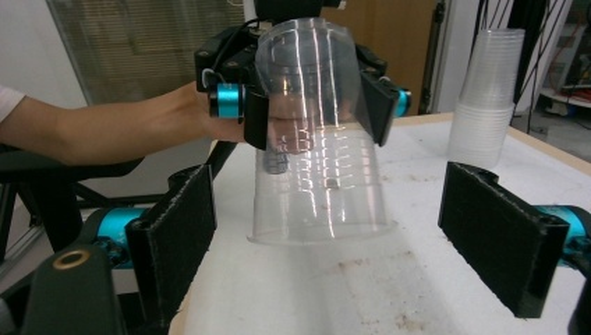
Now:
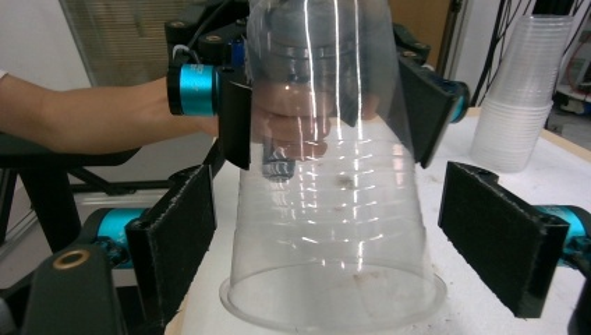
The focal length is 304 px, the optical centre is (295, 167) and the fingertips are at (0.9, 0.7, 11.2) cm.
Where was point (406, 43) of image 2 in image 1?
[369, 61]
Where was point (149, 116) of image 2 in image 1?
[159, 126]
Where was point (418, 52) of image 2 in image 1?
[377, 67]
